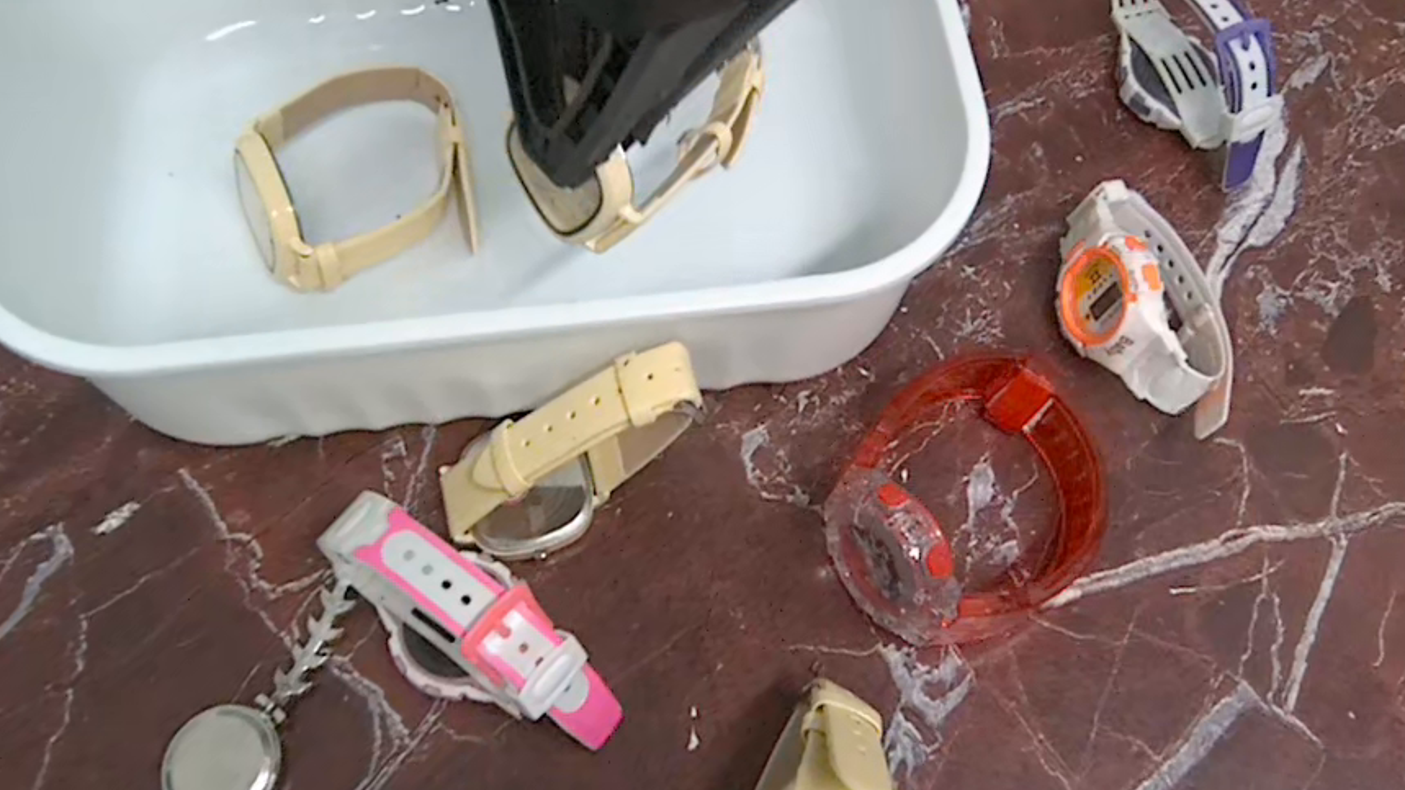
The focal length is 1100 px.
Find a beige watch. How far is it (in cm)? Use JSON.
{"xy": [313, 269], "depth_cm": 30.1}
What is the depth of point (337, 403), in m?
0.270
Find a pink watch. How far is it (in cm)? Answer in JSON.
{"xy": [444, 596], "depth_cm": 24.4}
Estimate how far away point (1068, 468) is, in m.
0.302
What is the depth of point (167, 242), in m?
0.319
